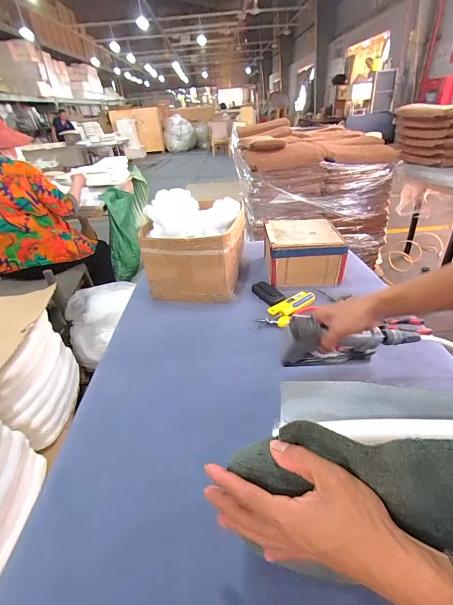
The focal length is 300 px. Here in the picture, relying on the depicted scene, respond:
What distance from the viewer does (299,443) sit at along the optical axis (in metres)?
0.28

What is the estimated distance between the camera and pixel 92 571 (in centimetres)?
37.0

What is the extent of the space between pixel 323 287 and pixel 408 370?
0.34m

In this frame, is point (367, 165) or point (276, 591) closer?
point (276, 591)

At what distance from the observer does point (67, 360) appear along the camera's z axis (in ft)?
4.69

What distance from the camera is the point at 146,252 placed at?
2.679 feet

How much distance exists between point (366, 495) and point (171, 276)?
27.16 inches

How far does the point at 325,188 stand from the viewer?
1.84 m

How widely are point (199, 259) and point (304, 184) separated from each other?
51.51 inches

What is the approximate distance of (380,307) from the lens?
0.46 m

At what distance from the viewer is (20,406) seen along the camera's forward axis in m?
1.11

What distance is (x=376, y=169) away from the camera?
1.83m

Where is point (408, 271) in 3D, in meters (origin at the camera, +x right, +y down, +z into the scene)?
(1.505, -0.252, 2.507)

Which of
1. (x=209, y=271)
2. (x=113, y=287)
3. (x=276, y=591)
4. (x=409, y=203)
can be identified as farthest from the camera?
(x=409, y=203)

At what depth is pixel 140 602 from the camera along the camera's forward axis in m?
0.34

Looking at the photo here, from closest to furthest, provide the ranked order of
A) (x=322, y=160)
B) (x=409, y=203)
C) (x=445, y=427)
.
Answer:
(x=445, y=427) → (x=322, y=160) → (x=409, y=203)

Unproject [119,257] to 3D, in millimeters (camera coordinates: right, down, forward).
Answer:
(-795, -336, 2264)

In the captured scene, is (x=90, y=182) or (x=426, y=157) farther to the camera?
(x=90, y=182)

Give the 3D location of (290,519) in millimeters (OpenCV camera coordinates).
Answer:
(50, 169, 236)

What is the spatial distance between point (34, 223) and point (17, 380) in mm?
916

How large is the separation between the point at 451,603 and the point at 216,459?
33.6 centimetres

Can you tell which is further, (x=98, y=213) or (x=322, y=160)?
(x=98, y=213)

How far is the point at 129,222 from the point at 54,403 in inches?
55.25
